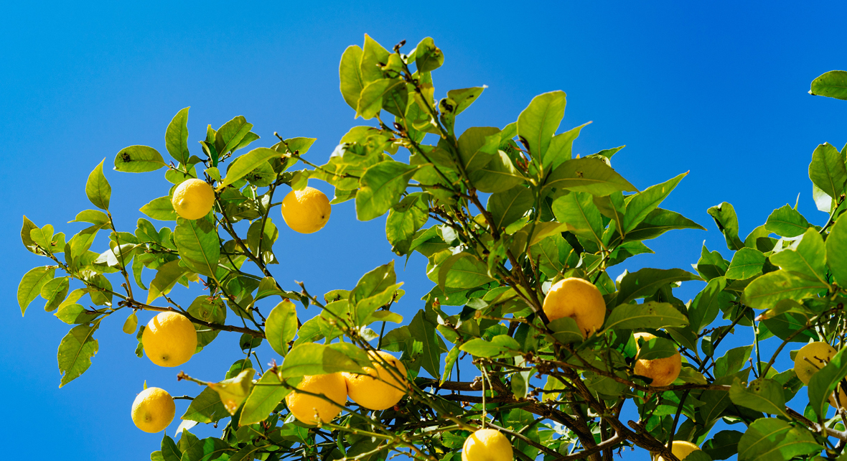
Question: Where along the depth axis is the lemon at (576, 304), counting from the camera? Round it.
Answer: 74 centimeters

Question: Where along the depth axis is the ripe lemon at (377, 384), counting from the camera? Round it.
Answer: 77 centimeters

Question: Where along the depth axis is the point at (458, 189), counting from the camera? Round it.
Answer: 72 centimeters

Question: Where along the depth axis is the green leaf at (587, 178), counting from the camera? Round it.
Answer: 72 centimeters

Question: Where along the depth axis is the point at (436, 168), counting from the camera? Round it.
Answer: 69 centimeters

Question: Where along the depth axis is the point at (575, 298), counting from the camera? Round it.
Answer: 74 centimeters

